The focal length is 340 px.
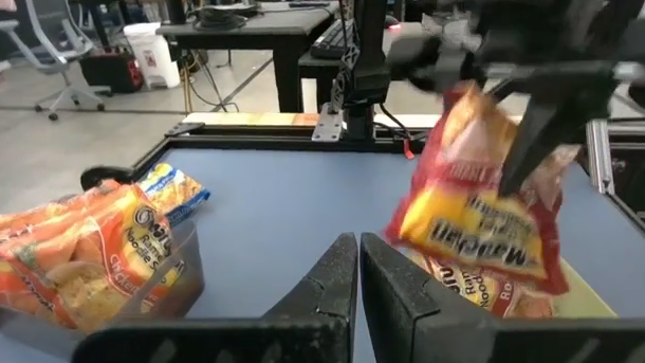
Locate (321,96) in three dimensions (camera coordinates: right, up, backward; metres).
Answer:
(-0.001, 0.256, -1.042)

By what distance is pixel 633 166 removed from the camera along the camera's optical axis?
22.16 inches

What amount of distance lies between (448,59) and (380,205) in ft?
0.917

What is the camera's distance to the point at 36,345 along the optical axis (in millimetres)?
314

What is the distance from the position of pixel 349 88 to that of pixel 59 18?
12.067ft

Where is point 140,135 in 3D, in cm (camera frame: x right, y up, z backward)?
(-148.9, 37.1, -280.6)

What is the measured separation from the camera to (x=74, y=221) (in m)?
0.294

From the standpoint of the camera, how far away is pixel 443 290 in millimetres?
68

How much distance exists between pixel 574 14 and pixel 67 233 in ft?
1.288

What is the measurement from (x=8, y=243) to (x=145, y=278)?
0.103 meters

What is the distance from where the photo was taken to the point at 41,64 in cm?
302.4

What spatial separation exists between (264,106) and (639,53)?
3.086 meters

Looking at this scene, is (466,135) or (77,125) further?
(77,125)

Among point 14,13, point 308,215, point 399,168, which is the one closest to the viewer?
point 308,215

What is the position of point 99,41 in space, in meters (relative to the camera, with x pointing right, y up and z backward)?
(-2.350, 1.474, -3.634)

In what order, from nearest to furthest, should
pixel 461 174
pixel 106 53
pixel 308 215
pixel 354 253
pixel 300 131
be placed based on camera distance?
pixel 354 253, pixel 461 174, pixel 308 215, pixel 300 131, pixel 106 53

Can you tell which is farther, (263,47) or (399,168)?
(263,47)

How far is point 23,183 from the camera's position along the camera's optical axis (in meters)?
2.247

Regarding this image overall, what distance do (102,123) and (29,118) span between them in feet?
2.716

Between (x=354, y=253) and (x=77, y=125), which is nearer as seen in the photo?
(x=354, y=253)

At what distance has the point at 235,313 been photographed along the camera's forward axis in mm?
348

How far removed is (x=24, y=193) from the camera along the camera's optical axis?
2147 millimetres

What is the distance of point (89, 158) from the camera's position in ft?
8.251
